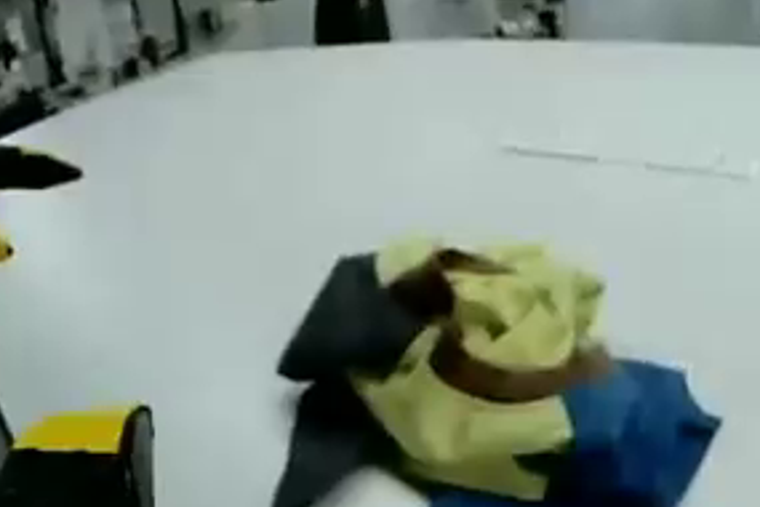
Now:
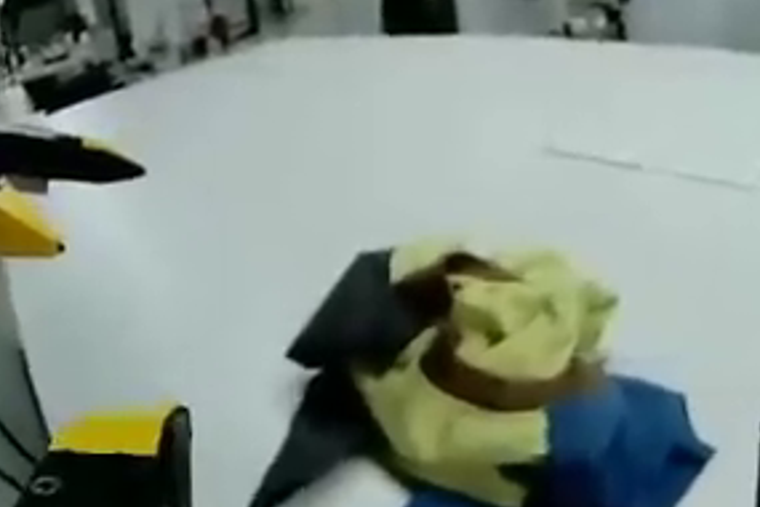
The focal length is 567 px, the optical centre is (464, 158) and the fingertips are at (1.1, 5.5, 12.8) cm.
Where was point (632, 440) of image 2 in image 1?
[645, 420]
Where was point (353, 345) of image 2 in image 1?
[348, 353]
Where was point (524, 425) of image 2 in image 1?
[539, 414]
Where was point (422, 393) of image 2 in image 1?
[432, 393]
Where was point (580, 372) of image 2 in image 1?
[583, 358]
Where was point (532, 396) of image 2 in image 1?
[536, 385]
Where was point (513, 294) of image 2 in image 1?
[509, 287]
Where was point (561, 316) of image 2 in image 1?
[556, 305]
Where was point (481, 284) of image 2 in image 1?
[476, 278]
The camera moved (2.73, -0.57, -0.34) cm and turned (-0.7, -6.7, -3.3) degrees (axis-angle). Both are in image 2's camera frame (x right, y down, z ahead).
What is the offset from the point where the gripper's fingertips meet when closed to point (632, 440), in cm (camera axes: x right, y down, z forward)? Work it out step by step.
In image 1: (645, 420)
Lens distortion: large, but it has little effect on this depth
Without the rotation = (645, 420) rotated by (0.7, 6.7, 3.3) degrees = (704, 435)
Disparity in x = 704 - 632 = 72 px
Pixels from centre = 704 - 464 = 240 px
Depth = (focal length × move right - pixels from centre × move ahead) / disparity = (567 × 2.73 - 240 × (-0.34)) / 72 = (1547.91 - (-81.6)) / 72 = 1629.51 / 72 = 22.6 cm
Right of the camera ≈ 7.6 cm
Down from the camera ≈ 12.8 cm
From the fingertips = (right, down, depth) - fingertips = (7.6, 12.8, 22.6) - (1.1, 5.5, 12.8) = (6.5, 7.3, 9.8) cm
Between the fingers? no
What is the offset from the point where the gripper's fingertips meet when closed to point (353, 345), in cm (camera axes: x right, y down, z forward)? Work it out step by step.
In image 1: (348, 353)
Lens distortion: small
Without the rotation = (348, 353) rotated by (0.7, 6.7, 3.3) degrees = (406, 337)
Disparity in x = 406 - 353 = 53 px
Pixels from centre = 406 - 464 = -58 px
Depth = (focal length × move right - pixels from centre × move ahead) / disparity = (567 × 2.73 - (-58) × (-0.34)) / 53 = (1547.91 - 19.72) / 53 = 1528.19 / 53 = 28.8 cm
Right of the camera ≈ -6.0 cm
Down from the camera ≈ 10.0 cm
From the fingertips = (right, down, depth) - fingertips = (-6.0, 10.0, 28.8) - (1.1, 5.5, 12.8) = (-7.1, 4.5, 16.0) cm
Between the fingers? no
